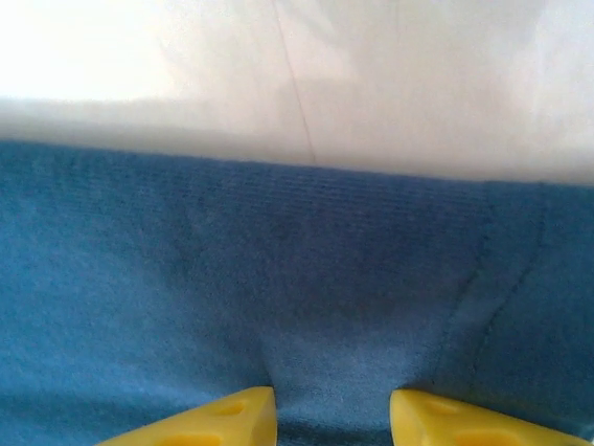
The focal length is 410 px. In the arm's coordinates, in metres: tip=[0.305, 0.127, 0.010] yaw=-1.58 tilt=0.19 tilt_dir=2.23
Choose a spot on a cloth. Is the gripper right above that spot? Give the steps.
Cloth: at (170, 283)
Going straight down, the gripper lands at: (337, 402)
Offset right in the image ≈ -0.034 m
Offset up in the image ≈ 0.029 m
Image right, in the arm's axes = (cos(yaw), sin(yaw)) = (cos(-1.58), sin(-1.58)) = (-0.009, -1.000)
Image up, in the arm's axes = (-sin(yaw), cos(yaw)) = (1.000, -0.009)
Move = offset right × image right + offset up × image up = -0.034 × (-0.009, -1.000) + 0.029 × (1.000, -0.009) = (0.029, 0.034) m
Goal = tip + move = (0.305, 0.127) + (0.029, 0.034) = (0.334, 0.161) m
Distance to move = √(0.029² + 0.034²) = 0.045 m
Lined up (within 0.02 m)? 0.045 ≥ 0.02, so no
